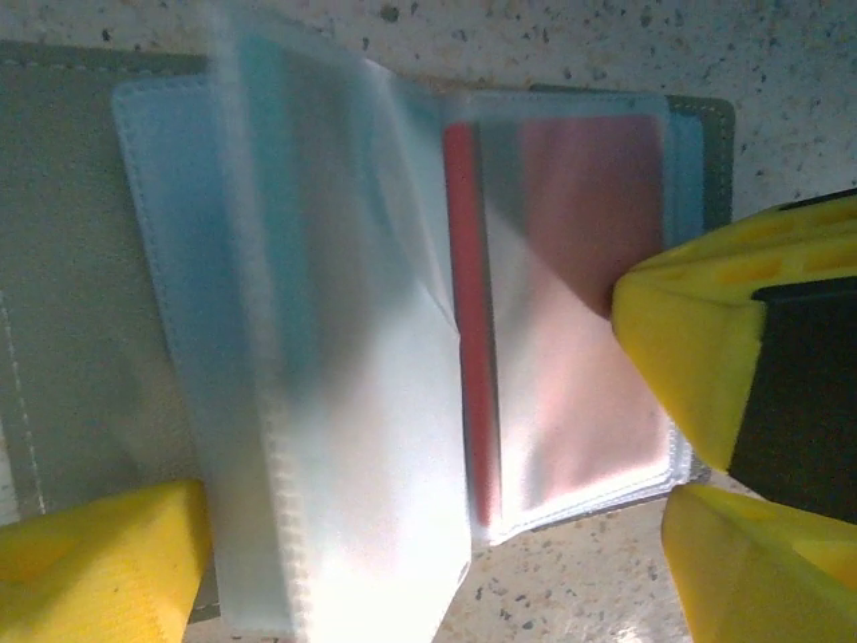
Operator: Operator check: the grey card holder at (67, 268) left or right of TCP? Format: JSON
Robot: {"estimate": "left"}
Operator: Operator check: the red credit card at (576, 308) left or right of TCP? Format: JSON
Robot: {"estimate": "right"}
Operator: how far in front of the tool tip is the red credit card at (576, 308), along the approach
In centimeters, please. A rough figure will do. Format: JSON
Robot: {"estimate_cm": 4}
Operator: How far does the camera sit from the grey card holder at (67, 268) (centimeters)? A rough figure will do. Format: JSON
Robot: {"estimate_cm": 9}
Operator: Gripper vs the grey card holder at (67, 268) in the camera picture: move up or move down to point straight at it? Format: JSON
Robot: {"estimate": "up"}
